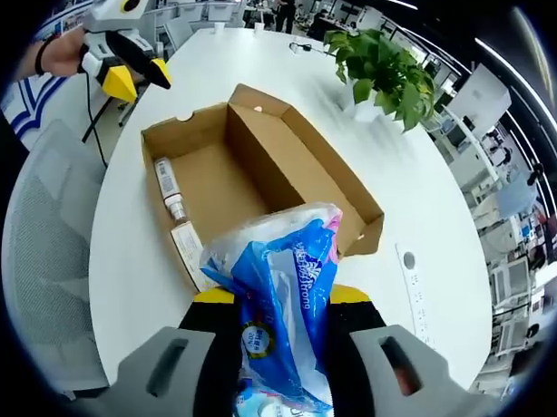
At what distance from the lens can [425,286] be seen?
305mm

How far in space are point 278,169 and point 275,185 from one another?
0.029 m

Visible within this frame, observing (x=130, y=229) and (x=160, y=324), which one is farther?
(x=130, y=229)

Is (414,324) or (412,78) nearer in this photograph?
(414,324)

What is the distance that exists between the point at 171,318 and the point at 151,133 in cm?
27.0

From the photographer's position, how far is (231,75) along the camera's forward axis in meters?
0.493

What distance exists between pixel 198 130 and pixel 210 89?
256 millimetres

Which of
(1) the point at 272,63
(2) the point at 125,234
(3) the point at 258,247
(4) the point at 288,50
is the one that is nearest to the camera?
(3) the point at 258,247

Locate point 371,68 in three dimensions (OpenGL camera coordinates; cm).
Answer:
(22.6, 34.0, -33.1)

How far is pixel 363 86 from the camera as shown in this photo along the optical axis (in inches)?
13.53

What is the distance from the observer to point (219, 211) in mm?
284

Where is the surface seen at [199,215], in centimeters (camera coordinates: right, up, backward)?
(-12.0, -1.1, -27.3)

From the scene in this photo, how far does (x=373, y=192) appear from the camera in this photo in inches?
15.16

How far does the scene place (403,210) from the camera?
38.5cm

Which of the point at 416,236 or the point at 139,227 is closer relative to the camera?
the point at 139,227

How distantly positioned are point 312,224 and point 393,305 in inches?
12.48

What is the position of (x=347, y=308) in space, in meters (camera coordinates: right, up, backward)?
(0.031, -0.045, -0.073)

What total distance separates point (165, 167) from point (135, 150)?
130 millimetres

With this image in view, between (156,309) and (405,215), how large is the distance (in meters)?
0.520

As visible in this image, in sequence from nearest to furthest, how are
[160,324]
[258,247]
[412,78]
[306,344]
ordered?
1. [306,344]
2. [258,247]
3. [160,324]
4. [412,78]

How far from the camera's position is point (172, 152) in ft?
0.946

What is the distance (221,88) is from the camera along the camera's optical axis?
44.6 centimetres

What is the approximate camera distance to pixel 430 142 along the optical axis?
2.111 feet
